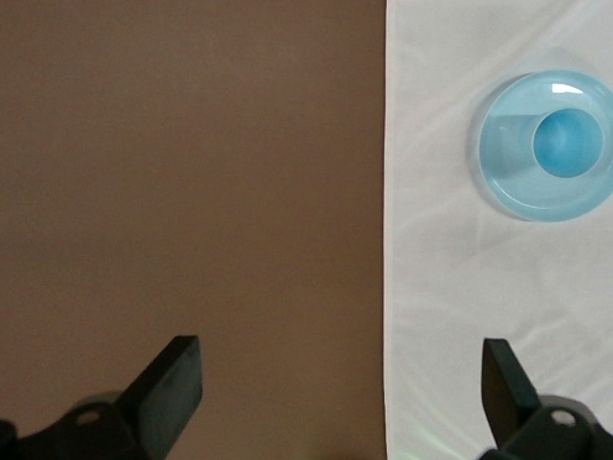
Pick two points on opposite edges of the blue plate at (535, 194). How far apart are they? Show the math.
Physical size: about 18.3 cm
Edge pixels: (554, 71), (554, 220)
Size in the image = 220 - 71 = 149 px
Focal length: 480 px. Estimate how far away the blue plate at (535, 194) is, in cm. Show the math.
Depth = focal length * physical size / size in the image = 480 * 18.3 / 149 = 59.0 cm
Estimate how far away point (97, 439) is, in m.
0.097
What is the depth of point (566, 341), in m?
0.633
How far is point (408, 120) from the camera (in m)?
0.586
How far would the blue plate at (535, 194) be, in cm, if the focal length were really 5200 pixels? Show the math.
Depth = focal length * physical size / size in the image = 5200 * 18.3 / 149 = 638.7 cm
